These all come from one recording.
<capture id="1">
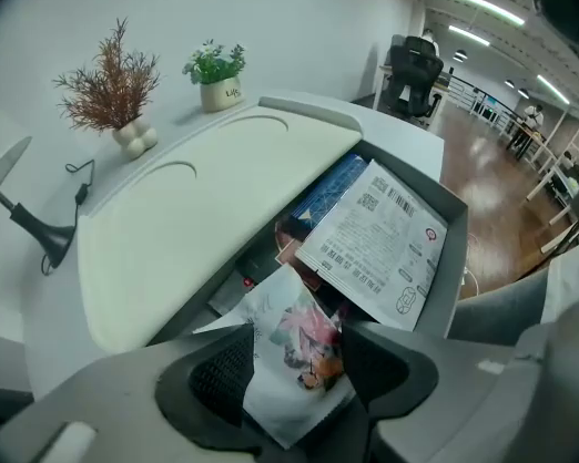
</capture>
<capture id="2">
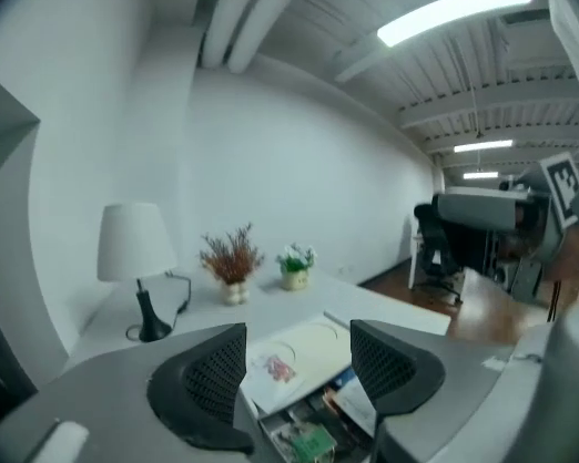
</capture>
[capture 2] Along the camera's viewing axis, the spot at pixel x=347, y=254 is 186 centimetres out.
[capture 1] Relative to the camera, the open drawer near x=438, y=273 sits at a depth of 10 centimetres.
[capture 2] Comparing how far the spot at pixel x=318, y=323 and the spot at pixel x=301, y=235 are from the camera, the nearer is the spot at pixel x=318, y=323.
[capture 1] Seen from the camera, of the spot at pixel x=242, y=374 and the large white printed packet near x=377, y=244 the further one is the large white printed packet near x=377, y=244.
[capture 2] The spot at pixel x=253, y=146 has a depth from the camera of 120 centimetres.
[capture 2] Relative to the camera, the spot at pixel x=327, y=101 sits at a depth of 153 centimetres.
